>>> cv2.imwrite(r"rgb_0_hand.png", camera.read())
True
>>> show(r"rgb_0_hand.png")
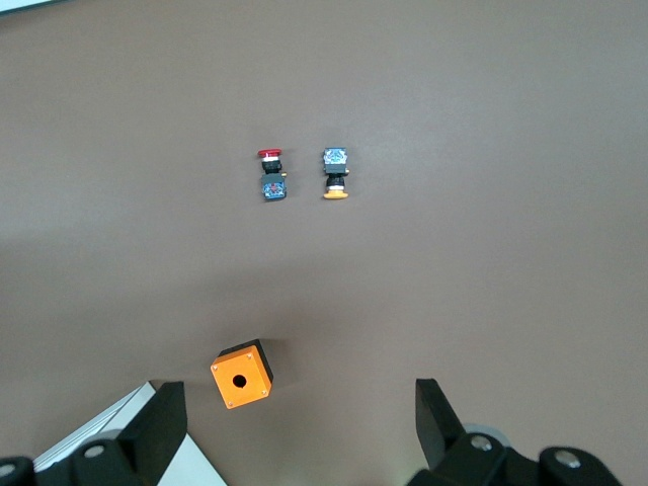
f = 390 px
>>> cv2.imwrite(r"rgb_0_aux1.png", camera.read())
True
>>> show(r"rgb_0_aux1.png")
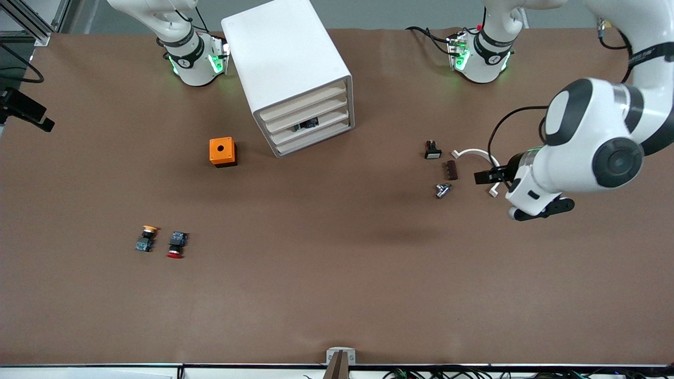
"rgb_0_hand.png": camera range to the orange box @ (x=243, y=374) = 24 inches
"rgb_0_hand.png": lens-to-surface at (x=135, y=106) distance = 25 inches
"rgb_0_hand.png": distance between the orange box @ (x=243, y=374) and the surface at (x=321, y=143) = 15 inches
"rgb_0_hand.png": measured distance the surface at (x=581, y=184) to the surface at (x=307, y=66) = 19 inches
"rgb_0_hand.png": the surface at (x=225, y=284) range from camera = 26 inches
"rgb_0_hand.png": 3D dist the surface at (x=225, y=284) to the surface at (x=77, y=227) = 10 inches
